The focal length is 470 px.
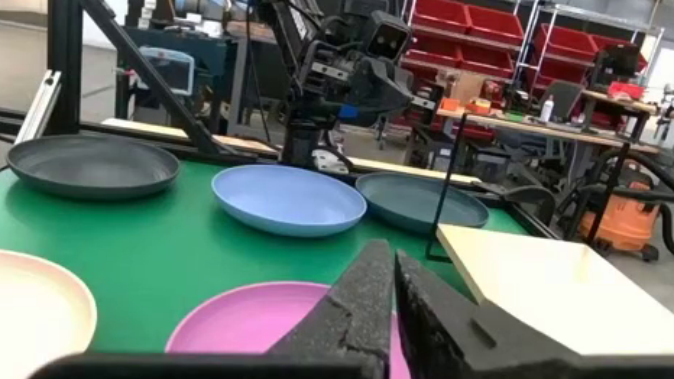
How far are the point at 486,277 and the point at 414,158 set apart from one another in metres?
2.759

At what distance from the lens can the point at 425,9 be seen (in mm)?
3532

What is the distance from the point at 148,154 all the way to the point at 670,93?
334.1cm

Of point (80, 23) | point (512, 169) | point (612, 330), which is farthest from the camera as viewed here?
point (512, 169)

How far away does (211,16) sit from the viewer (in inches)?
97.12

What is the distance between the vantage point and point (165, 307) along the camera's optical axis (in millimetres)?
367

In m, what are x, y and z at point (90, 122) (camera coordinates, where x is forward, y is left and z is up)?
(0.729, 0.387, 0.106)

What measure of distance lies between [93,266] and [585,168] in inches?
138.21

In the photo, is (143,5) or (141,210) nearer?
(141,210)

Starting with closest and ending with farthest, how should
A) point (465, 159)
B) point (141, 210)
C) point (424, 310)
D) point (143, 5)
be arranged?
point (424, 310) < point (141, 210) < point (143, 5) < point (465, 159)

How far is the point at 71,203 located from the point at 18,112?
0.318 m

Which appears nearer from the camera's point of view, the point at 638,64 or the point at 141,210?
the point at 141,210

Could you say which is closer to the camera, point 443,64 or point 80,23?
point 80,23

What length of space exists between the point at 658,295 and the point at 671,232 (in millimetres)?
770

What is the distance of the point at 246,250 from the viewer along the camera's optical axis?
47.4cm

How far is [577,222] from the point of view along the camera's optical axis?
282.0 cm

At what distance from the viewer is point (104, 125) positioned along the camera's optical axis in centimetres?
73.8

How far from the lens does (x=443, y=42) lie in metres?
3.616

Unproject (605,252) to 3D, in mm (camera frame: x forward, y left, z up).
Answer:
(2885, -1660, -389)

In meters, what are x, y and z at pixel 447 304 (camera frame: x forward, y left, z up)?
(0.074, -0.017, -0.018)

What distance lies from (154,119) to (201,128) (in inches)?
81.01

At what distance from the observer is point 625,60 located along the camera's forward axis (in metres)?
3.567

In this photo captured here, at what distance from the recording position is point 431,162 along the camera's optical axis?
9.320 ft
